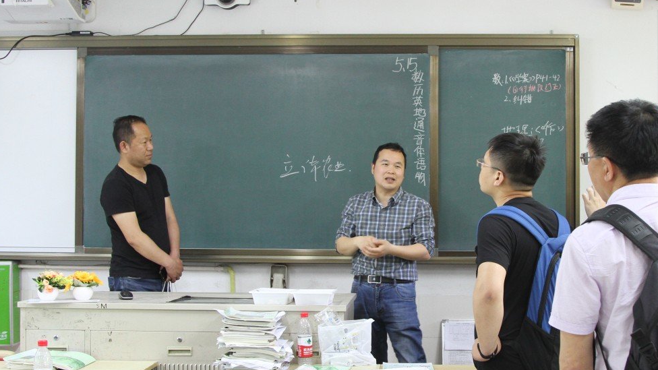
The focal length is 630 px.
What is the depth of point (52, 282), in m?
3.062
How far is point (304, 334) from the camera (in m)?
2.787
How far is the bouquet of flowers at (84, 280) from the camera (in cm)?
313.7
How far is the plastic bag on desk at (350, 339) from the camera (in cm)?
277.0
